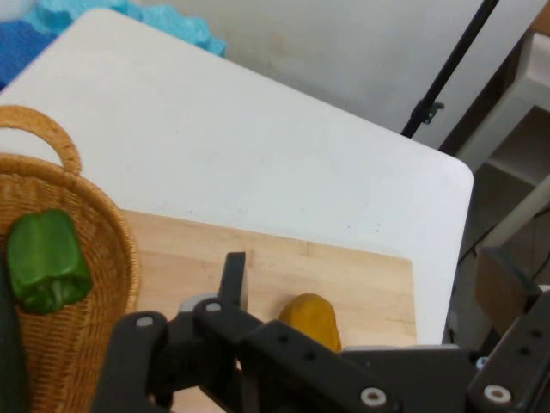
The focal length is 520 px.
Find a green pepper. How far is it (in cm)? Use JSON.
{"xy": [45, 261], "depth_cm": 44.9}
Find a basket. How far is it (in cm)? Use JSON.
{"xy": [95, 284], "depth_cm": 50.7}
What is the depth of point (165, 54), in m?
0.73
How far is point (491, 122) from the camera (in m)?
1.17
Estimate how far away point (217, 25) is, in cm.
119.9
